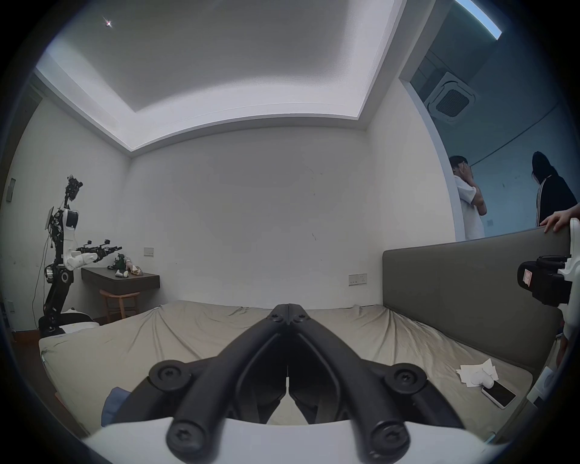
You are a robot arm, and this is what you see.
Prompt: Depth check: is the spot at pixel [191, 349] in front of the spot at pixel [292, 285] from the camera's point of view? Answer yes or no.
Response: Yes

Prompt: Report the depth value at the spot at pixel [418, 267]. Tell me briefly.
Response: That's 0.90 m.

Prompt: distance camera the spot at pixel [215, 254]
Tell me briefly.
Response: The camera is 1.52 m from the spot at pixel [215, 254].

